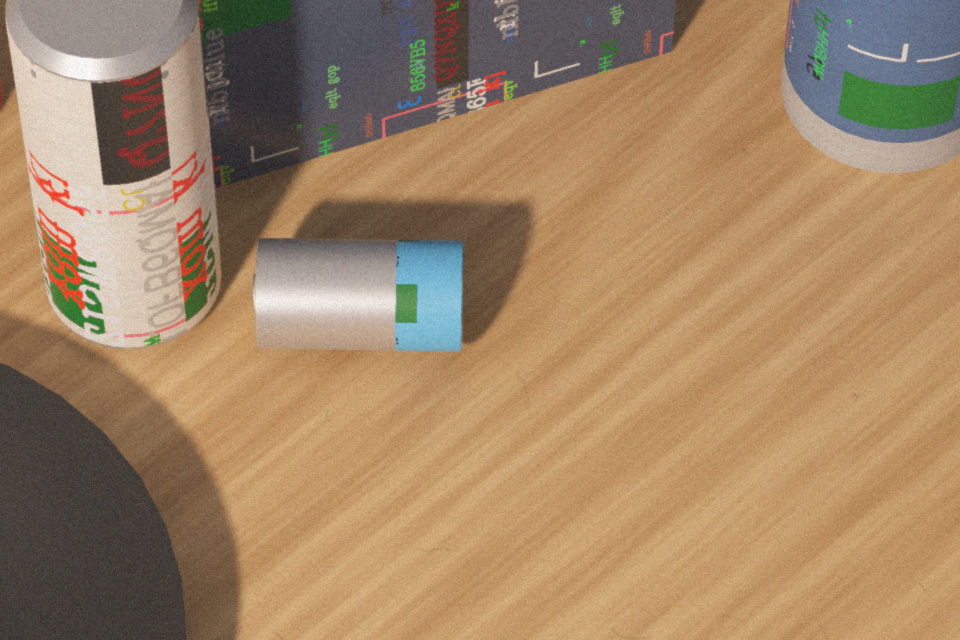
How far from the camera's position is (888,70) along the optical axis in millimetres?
1091

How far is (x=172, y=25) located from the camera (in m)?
0.99

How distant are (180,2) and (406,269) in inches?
4.69

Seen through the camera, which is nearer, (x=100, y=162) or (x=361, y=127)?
(x=100, y=162)

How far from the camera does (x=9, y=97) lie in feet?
3.76

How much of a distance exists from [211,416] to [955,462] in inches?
8.65

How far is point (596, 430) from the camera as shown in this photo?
1073mm

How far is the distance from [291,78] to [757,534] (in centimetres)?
19.7

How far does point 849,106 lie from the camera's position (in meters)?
1.11

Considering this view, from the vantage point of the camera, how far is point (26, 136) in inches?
40.38

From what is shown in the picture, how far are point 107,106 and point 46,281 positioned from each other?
0.11 meters

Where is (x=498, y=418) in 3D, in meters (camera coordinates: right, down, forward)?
(0.005, 0.029, 1.075)

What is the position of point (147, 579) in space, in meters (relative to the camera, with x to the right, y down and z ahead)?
(-0.093, 0.073, 1.018)

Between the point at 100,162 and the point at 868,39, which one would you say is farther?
the point at 868,39

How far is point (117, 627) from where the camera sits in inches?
39.94

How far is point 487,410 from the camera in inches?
42.39
